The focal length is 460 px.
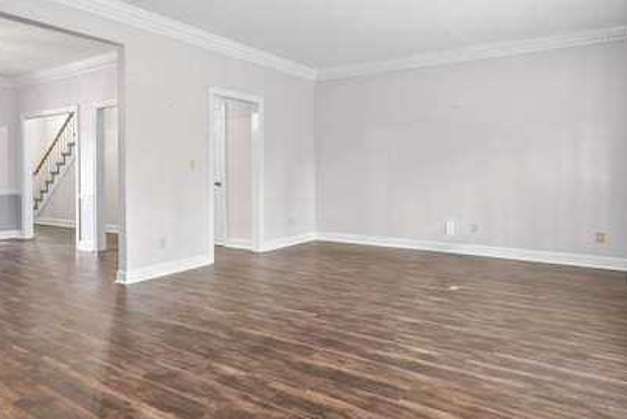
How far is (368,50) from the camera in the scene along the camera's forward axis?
6.10 m

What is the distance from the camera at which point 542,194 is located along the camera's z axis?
5748 millimetres

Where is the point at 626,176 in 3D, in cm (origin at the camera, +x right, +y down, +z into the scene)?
(352, -40, 524)

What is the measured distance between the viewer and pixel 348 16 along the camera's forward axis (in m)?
4.71

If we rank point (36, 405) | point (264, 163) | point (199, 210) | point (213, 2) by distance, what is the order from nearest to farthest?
point (36, 405) < point (213, 2) < point (199, 210) < point (264, 163)

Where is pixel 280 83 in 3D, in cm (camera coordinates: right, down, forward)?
(-51, -191, 668)

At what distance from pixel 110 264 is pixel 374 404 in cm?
435

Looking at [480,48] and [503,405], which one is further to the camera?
[480,48]

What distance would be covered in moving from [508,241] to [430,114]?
1987mm

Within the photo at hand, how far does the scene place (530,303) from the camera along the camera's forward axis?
13.4 feet

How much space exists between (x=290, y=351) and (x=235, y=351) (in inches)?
14.2

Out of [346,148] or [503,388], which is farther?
[346,148]

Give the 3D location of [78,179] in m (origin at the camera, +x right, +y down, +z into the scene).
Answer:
(-3.56, -0.47, 6.79)

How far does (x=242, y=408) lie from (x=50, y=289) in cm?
316

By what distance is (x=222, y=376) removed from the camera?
2.67 m

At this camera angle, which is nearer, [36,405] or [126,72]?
[36,405]

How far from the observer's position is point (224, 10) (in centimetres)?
445

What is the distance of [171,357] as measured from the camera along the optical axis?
9.56ft

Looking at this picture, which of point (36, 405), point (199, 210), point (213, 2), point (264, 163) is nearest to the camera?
point (36, 405)

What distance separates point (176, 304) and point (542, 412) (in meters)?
2.84

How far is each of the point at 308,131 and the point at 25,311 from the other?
4712 mm

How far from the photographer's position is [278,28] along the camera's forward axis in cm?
512

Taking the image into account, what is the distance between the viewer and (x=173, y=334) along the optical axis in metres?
3.31
